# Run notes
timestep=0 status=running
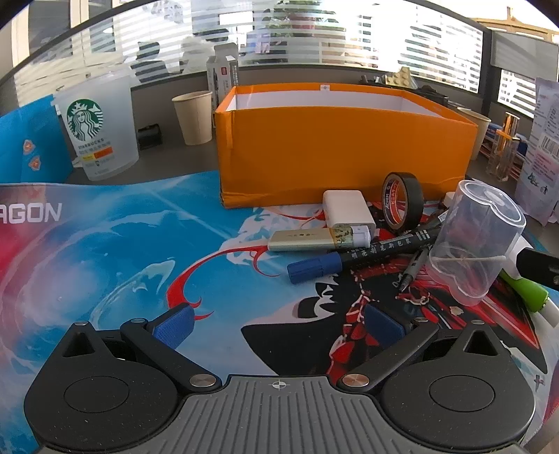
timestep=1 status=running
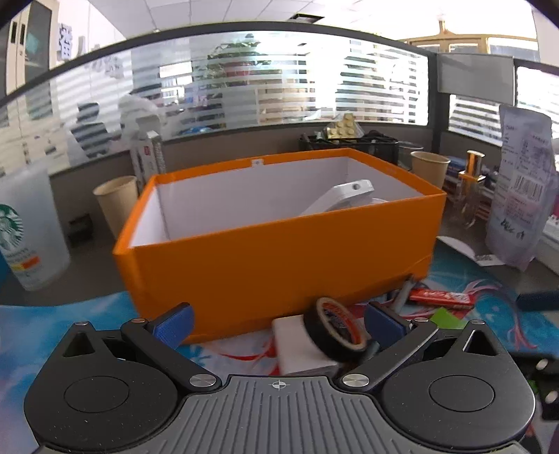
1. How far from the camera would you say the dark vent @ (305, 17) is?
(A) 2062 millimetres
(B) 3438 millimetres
B
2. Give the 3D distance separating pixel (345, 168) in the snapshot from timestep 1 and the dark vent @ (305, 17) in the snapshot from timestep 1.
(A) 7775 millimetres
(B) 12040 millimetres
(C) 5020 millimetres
C
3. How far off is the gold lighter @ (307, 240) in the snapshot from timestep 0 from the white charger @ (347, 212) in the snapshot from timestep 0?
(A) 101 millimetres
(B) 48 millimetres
B
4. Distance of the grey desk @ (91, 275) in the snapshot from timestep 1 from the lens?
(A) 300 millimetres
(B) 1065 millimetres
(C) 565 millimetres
A
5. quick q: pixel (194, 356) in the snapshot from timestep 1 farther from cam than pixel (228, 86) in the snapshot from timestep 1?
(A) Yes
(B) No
B
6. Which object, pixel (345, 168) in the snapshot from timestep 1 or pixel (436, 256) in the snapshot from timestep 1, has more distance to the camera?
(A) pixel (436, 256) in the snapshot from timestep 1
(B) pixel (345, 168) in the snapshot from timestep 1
B
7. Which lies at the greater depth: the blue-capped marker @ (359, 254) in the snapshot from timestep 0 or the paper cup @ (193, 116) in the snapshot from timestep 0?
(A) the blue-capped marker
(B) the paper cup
B
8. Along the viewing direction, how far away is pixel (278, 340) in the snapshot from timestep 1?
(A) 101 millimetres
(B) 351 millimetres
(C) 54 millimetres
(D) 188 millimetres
D
